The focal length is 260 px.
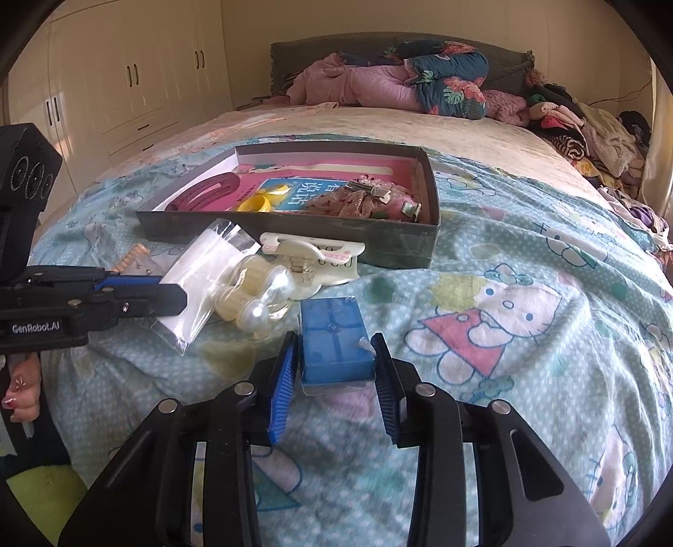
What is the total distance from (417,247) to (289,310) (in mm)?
95

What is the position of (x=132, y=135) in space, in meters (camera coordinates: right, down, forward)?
(-1.718, -1.204, 1.444)

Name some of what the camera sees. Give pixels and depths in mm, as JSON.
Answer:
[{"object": "bed", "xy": [525, 261], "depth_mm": 178}, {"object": "small blue case", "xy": [333, 335], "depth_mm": 107}, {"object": "pearly clip", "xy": [255, 294], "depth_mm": 136}]

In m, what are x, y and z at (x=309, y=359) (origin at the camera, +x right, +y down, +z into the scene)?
(-0.010, 0.033, 0.098)

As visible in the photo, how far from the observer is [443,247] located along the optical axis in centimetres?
20.0

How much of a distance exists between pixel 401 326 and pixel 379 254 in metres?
0.060

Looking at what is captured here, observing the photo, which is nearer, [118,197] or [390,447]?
[390,447]

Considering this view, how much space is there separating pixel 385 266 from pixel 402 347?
0.072 metres

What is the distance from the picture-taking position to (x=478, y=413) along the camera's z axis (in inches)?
2.61

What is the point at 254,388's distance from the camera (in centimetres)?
7.6

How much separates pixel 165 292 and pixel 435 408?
0.139m

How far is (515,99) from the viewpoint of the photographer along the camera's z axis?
998mm

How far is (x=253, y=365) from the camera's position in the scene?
13.2 cm

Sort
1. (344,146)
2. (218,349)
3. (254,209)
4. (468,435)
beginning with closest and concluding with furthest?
(468,435), (218,349), (254,209), (344,146)

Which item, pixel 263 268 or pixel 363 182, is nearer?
pixel 263 268

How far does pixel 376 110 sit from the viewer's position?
0.909 metres

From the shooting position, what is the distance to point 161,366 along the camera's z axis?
0.422 ft

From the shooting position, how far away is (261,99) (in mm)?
2167
